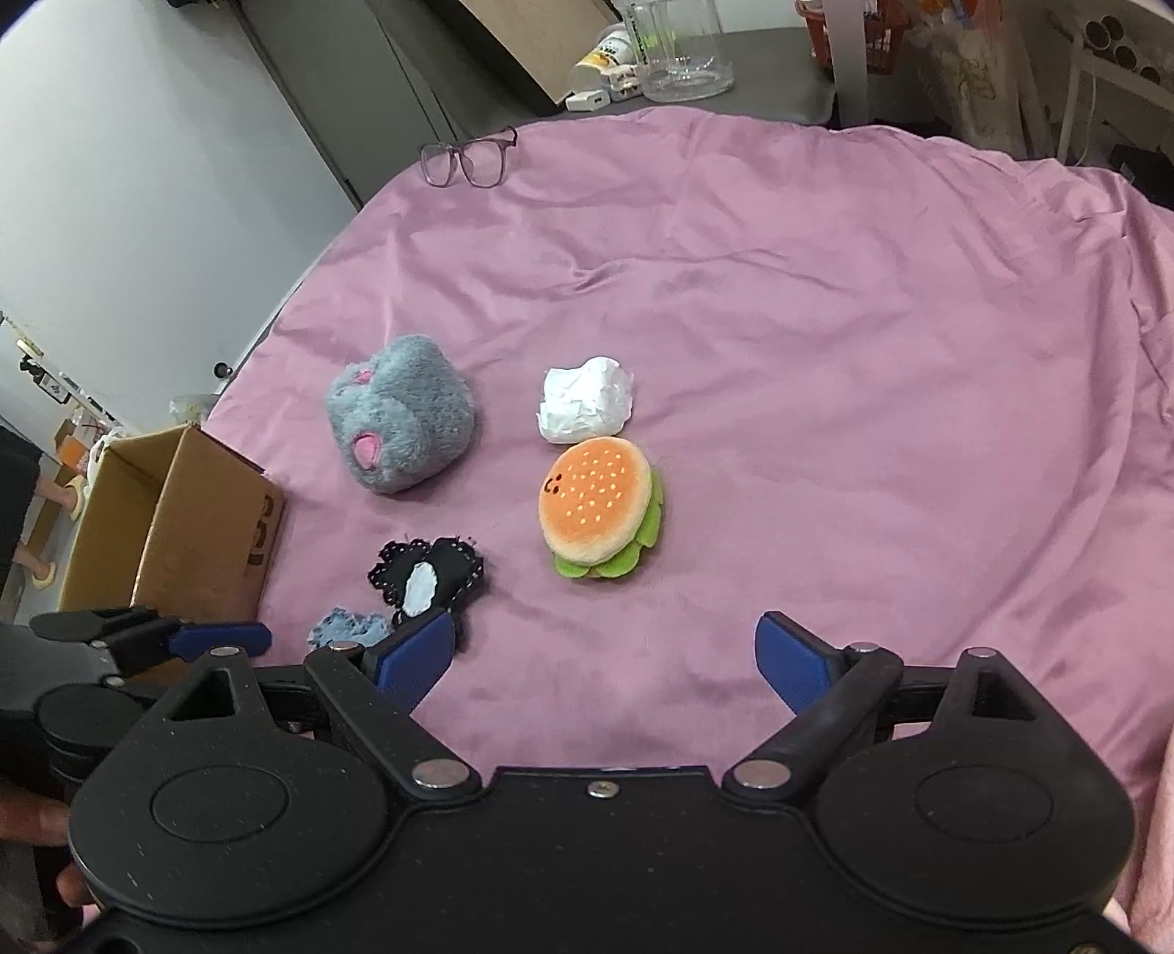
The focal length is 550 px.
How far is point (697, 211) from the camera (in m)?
0.346
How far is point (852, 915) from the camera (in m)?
0.034
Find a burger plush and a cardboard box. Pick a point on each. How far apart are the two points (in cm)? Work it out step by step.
Burger plush: at (601, 498), depth ≈ 22.1 cm
Cardboard box: at (177, 531), depth ≈ 24.4 cm
Gap across the image ≈ 24.4 cm
Depth gap = 24.4 - 22.1 = 2.3 cm
Total distance = sqrt(gap across the image^2 + depth gap^2) = sqrt(24.4^2 + 2.3^2) = 24.5 cm
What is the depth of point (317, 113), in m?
1.110
